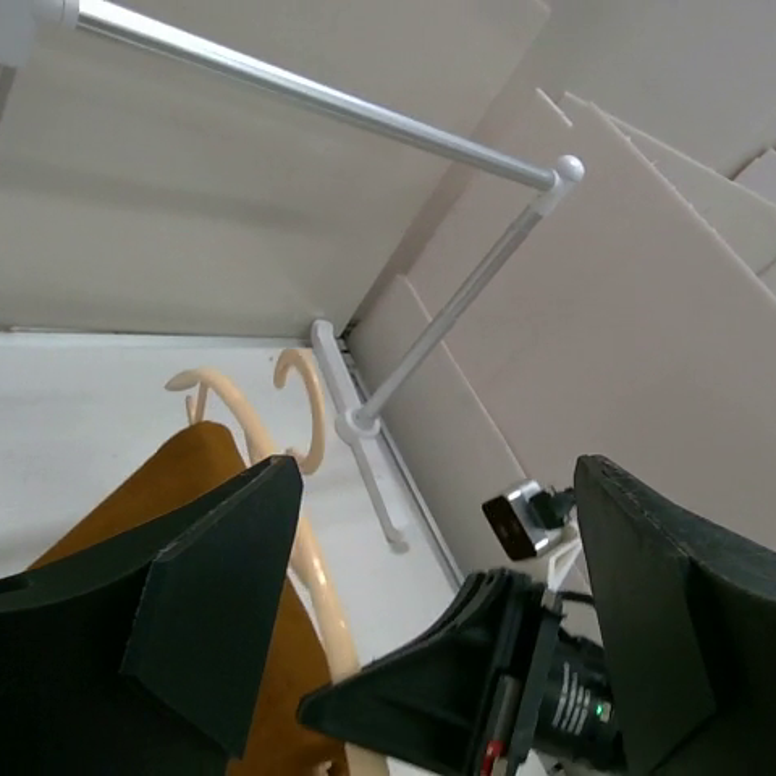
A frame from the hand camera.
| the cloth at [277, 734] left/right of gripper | left |
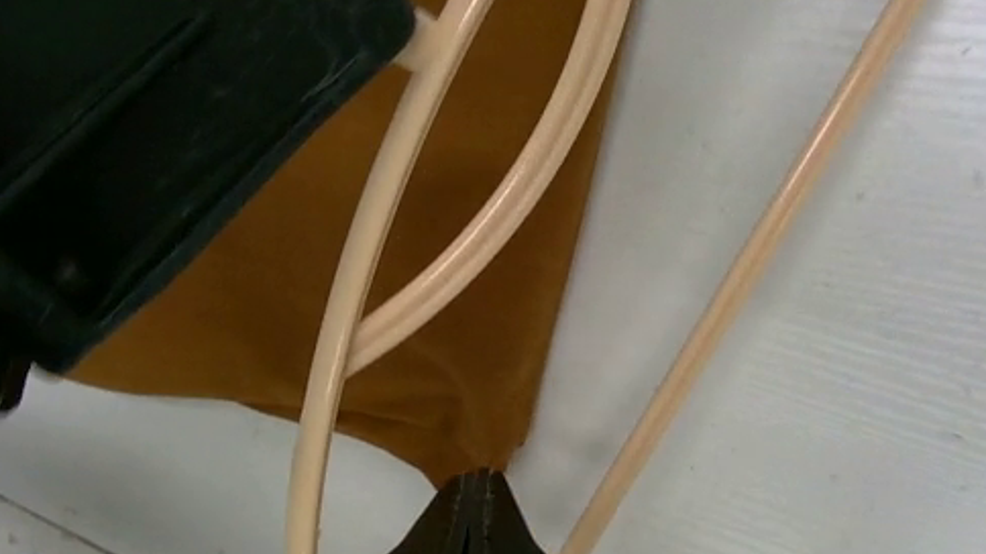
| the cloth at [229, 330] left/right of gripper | left |
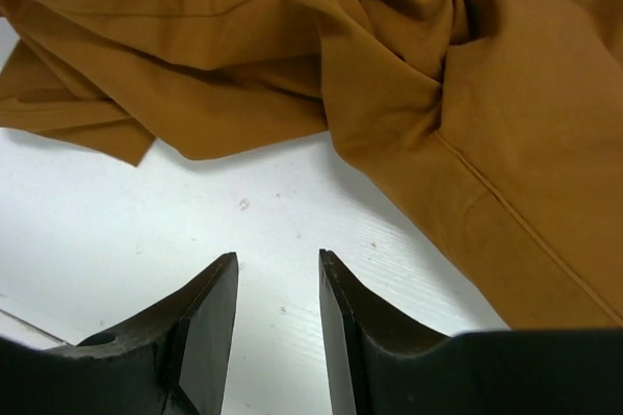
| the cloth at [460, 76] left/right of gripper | right |
